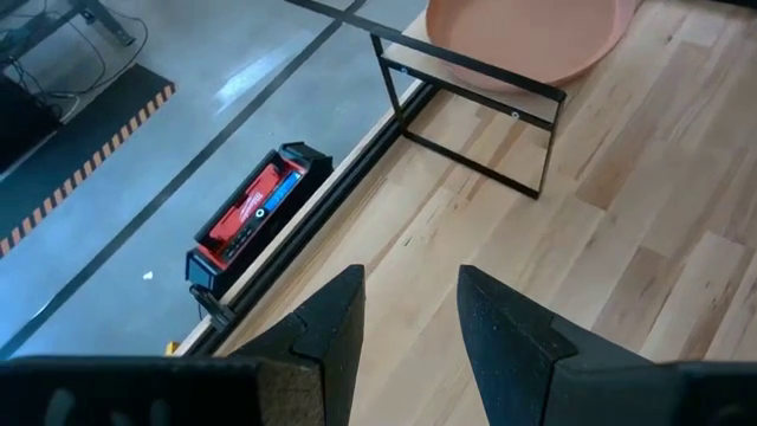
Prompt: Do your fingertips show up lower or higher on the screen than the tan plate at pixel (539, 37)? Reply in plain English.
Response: In the camera image, the fingertips appear lower than the tan plate at pixel (539, 37).

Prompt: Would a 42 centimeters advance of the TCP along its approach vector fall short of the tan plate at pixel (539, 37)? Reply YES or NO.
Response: NO

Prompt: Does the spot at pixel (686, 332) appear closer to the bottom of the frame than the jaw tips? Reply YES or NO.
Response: YES.

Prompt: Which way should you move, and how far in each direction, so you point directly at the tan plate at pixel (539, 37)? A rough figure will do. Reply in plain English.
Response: Shift it 15 centimeters to the right and 9 centimeters up.

